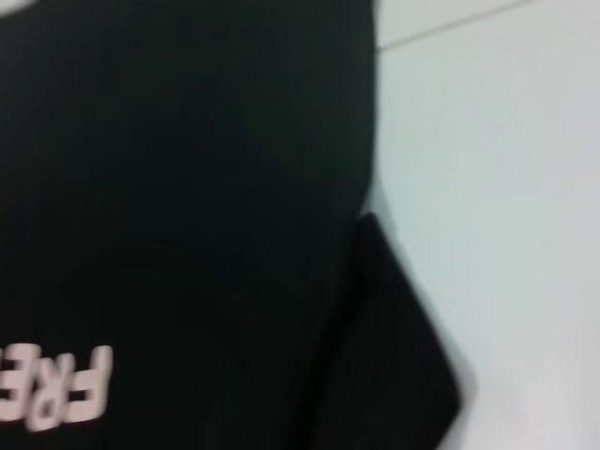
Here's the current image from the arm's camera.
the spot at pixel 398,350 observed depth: 27.9 centimeters
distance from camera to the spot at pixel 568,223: 26.6 centimeters
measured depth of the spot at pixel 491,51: 32.8 centimeters
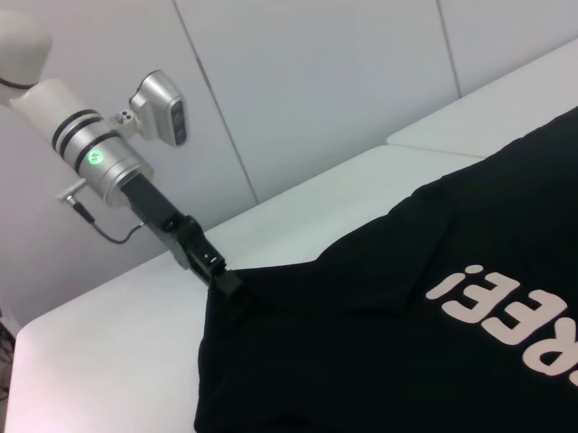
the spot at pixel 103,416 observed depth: 47.2 centimeters
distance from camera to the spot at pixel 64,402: 51.3 centimeters
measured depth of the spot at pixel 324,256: 57.2 centimeters
